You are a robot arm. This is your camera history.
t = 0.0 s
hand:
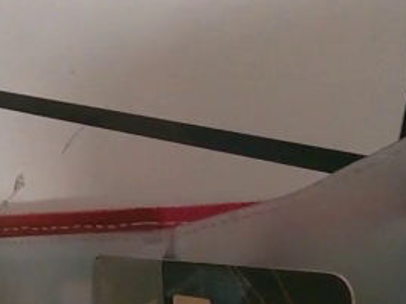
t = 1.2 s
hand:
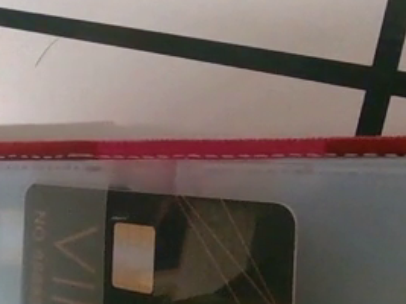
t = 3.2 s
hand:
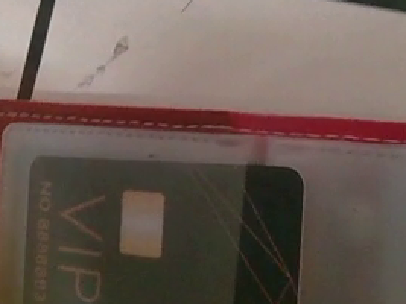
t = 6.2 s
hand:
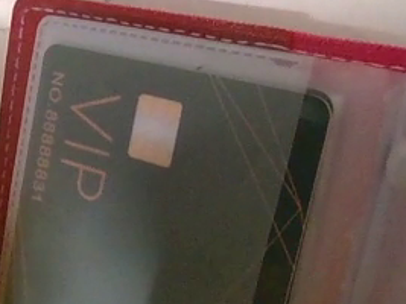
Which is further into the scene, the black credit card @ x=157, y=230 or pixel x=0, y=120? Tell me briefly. It's pixel x=0, y=120.
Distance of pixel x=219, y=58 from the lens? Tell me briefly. It's about 0.099 meters away.
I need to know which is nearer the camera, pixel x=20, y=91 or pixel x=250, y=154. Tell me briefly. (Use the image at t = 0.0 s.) The closer one is pixel x=250, y=154.
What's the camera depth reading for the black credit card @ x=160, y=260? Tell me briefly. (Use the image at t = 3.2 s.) The camera is 0.101 meters from the black credit card @ x=160, y=260.
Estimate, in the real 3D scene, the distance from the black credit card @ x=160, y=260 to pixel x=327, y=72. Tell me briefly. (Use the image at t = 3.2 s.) approx 0.042 meters
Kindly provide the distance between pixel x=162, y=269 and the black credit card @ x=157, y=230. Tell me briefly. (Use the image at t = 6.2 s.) That's roughly 0.007 meters.
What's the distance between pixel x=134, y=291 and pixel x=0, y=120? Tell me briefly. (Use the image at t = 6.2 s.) Just about 0.047 meters.
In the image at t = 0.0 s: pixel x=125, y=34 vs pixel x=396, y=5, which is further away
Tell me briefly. Pixel x=125, y=34, I'd say.
